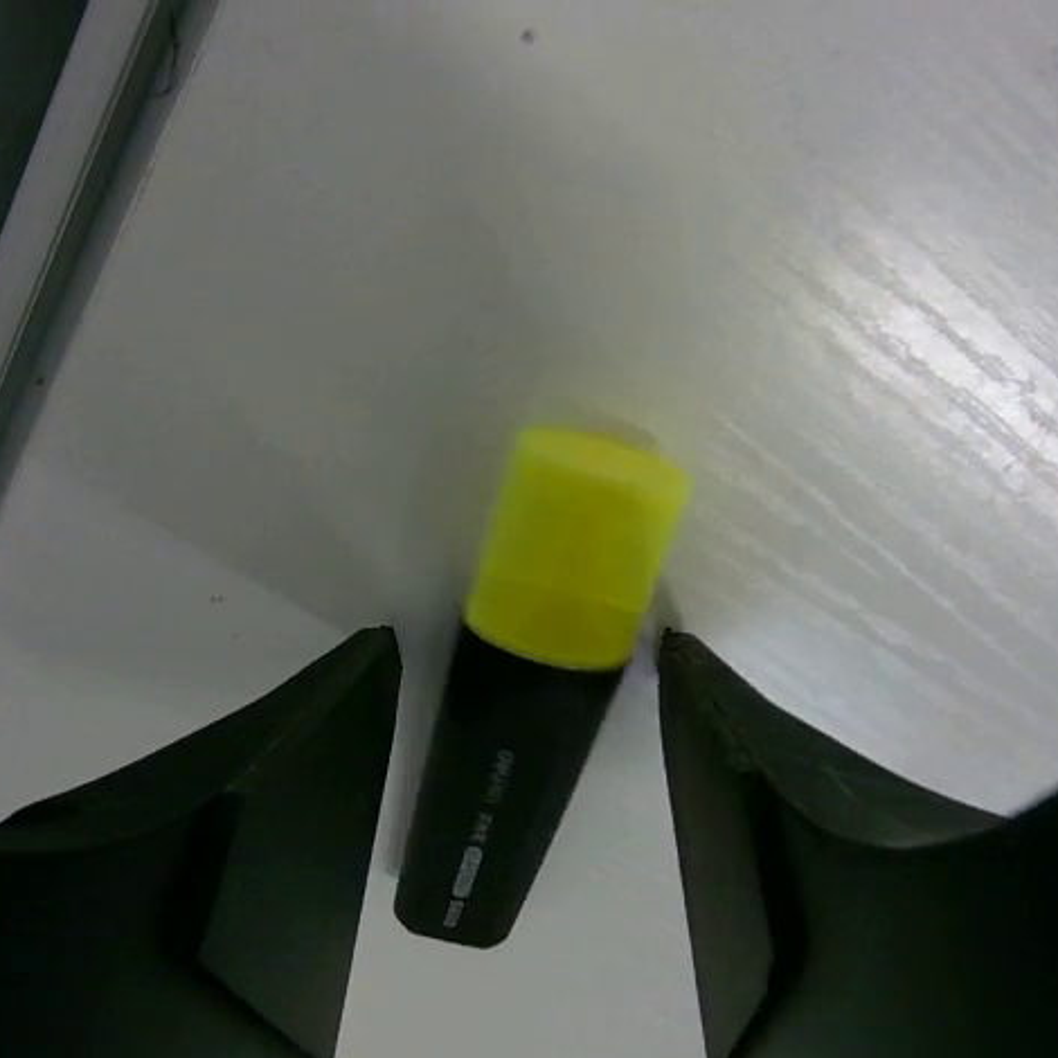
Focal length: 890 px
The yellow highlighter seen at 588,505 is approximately 2.6 cm in width.
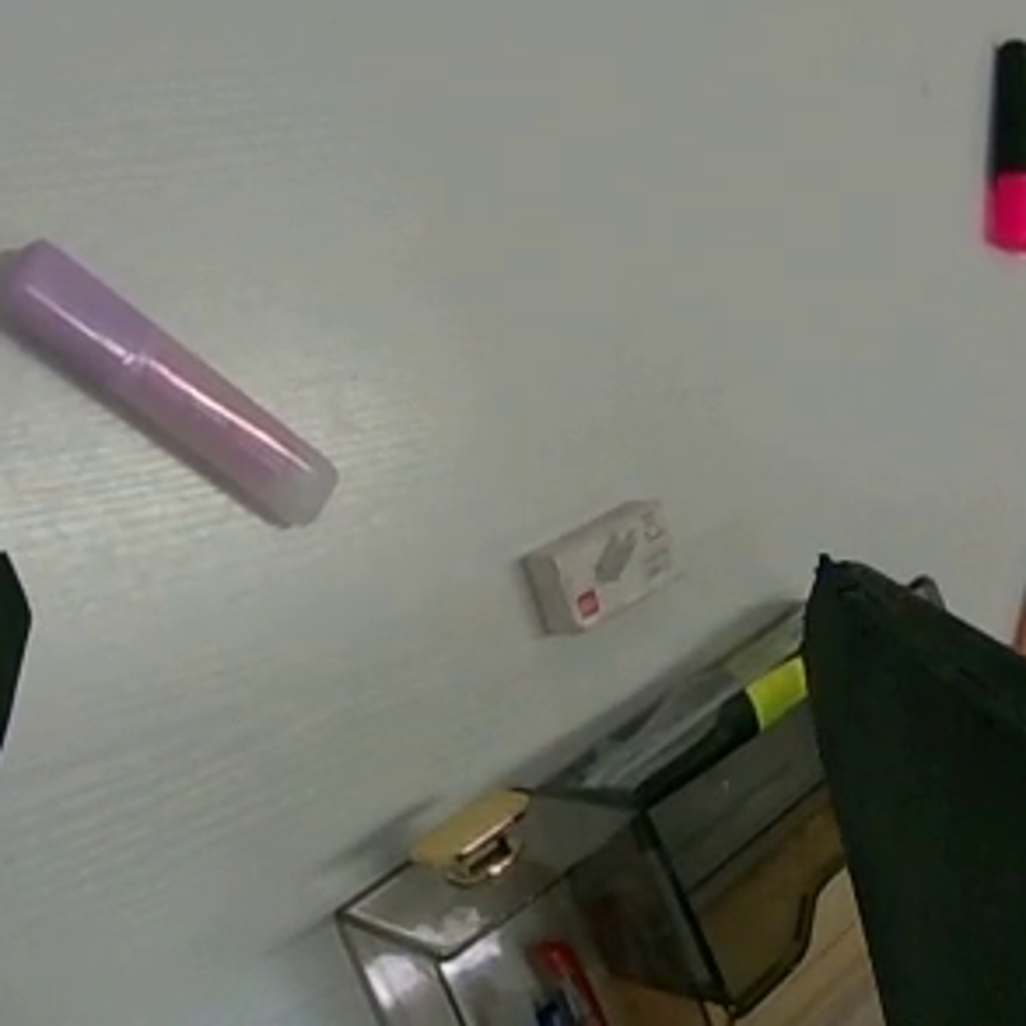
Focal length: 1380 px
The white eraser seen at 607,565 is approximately 3.3 cm in width.
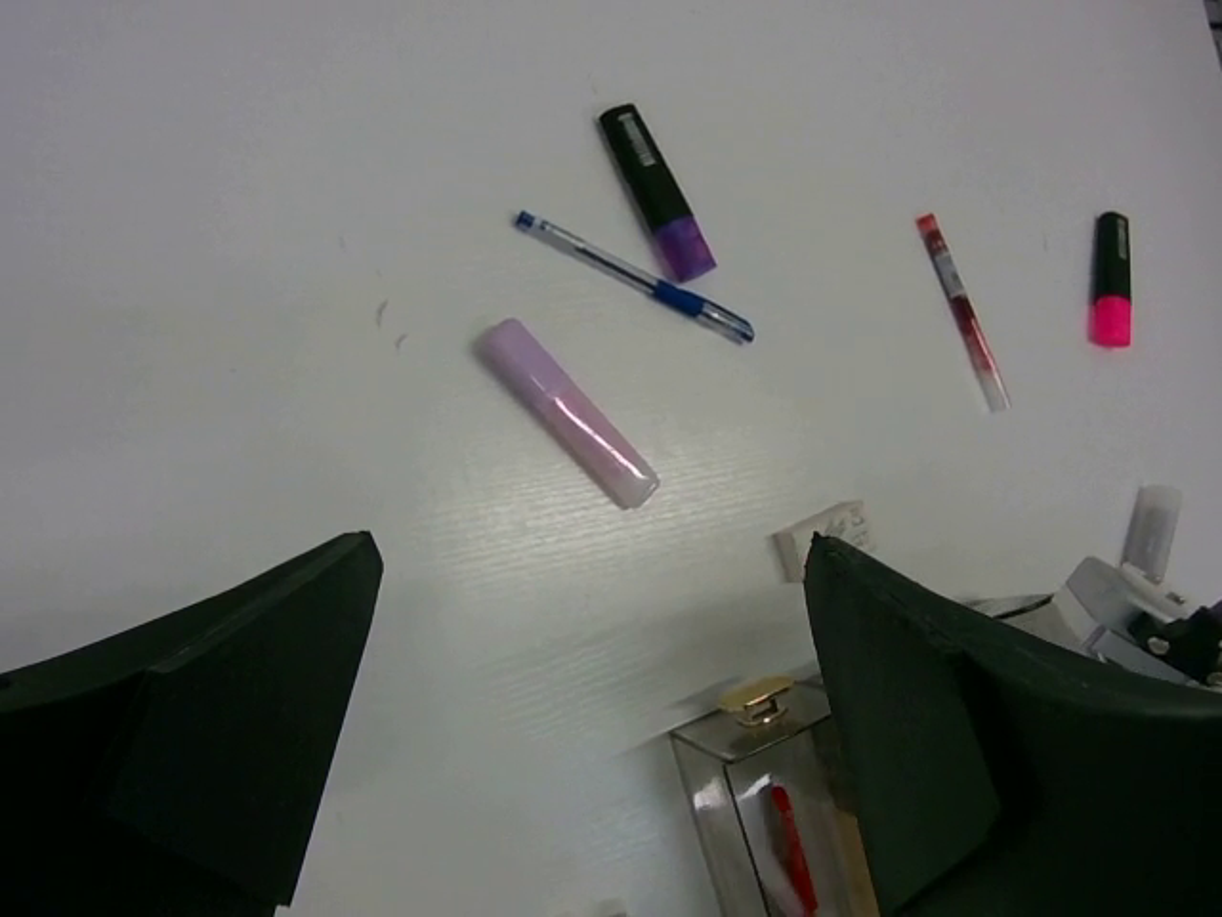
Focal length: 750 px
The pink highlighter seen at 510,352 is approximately 2.7 cm in width.
